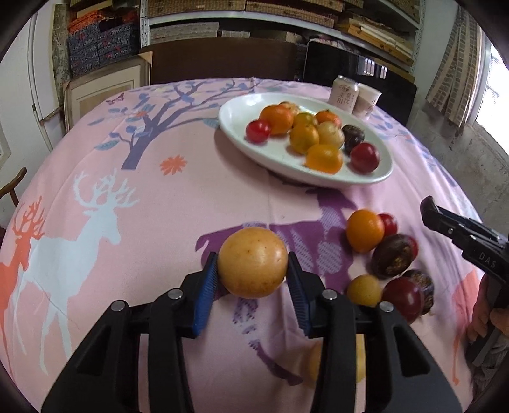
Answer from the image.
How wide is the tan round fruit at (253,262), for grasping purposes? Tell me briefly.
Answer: The tan round fruit at (253,262) is roughly 40 mm across.
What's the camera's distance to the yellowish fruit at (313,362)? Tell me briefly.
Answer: The z-distance from the camera to the yellowish fruit at (313,362) is 84 mm.
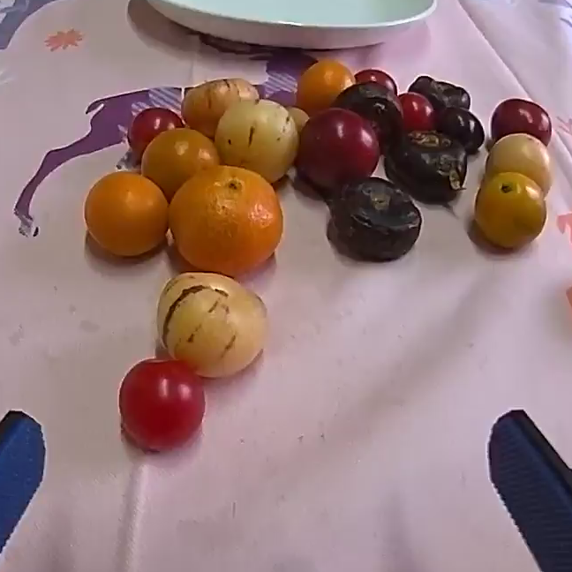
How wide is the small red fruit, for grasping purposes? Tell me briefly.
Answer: The small red fruit is roughly 28 mm across.
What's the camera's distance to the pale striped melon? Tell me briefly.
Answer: The z-distance from the camera to the pale striped melon is 178 mm.
